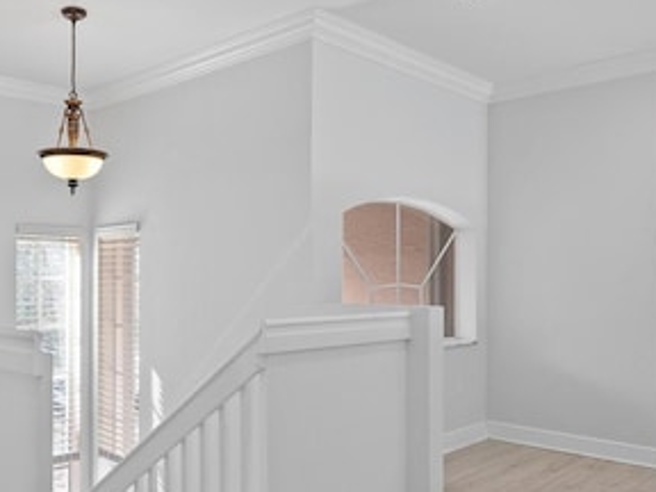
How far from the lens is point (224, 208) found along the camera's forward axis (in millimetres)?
4862

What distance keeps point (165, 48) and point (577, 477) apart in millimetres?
3938

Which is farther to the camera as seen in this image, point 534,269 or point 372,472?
point 534,269

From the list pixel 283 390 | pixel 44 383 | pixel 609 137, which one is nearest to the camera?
pixel 44 383

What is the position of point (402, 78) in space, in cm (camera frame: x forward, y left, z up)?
(519, -48, 116)

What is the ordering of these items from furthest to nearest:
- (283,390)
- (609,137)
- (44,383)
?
(609,137)
(283,390)
(44,383)

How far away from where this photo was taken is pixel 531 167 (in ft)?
19.4

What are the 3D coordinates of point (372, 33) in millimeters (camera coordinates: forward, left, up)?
(4750, -253, 1351)

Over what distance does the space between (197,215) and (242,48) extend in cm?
117

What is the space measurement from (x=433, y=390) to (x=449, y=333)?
2.44m

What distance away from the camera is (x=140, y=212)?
5482mm

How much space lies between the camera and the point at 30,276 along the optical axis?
565 cm

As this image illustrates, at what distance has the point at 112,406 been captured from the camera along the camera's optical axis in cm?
576

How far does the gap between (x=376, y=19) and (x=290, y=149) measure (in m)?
0.93

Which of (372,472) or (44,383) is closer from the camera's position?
(44,383)

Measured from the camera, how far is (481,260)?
19.6ft

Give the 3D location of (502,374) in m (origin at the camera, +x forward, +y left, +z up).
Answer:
(5.91, -1.35, -1.04)

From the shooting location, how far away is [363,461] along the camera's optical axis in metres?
3.32

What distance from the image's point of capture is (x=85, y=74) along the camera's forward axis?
5.43m

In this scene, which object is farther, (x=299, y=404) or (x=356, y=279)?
(x=356, y=279)

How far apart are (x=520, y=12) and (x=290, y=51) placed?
136cm

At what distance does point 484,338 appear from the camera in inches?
235

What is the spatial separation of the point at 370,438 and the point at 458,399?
239 centimetres
